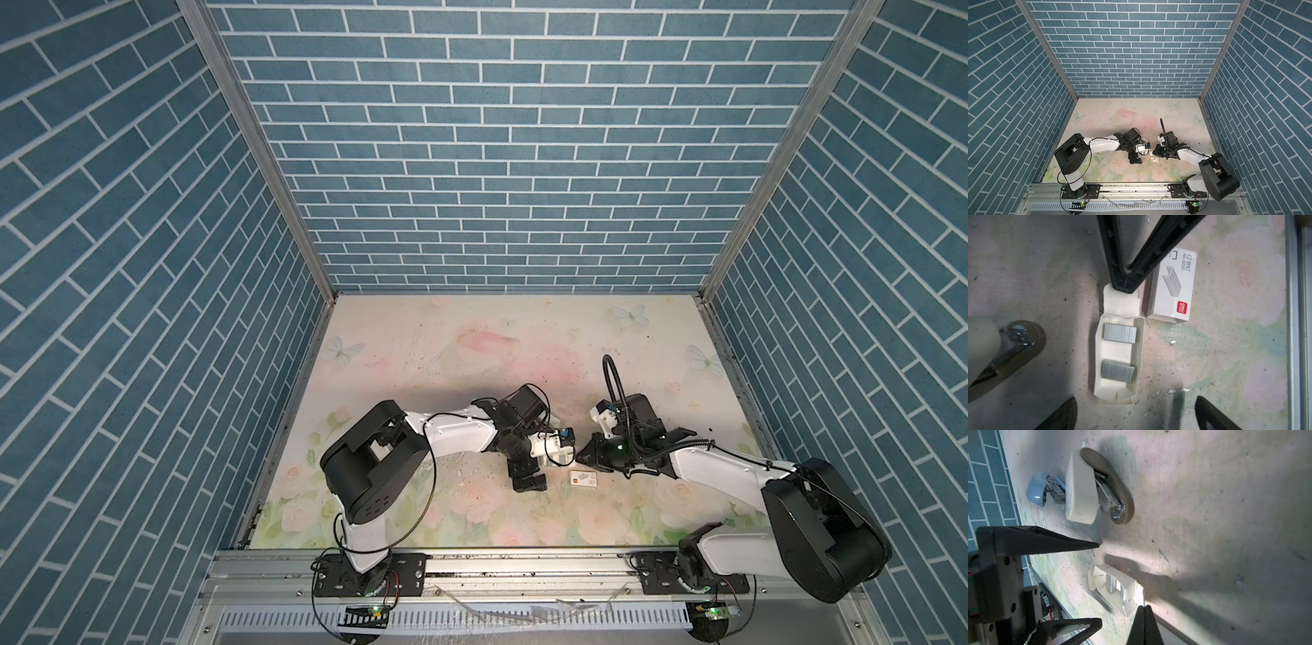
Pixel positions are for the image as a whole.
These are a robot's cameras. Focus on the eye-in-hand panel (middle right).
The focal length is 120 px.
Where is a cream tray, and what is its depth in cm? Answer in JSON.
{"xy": [1099, 349], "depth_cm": 9.3}
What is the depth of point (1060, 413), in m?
0.076
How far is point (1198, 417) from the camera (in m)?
0.088
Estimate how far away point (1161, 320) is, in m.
0.110
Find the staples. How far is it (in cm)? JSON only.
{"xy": [1119, 333], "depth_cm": 9.4}
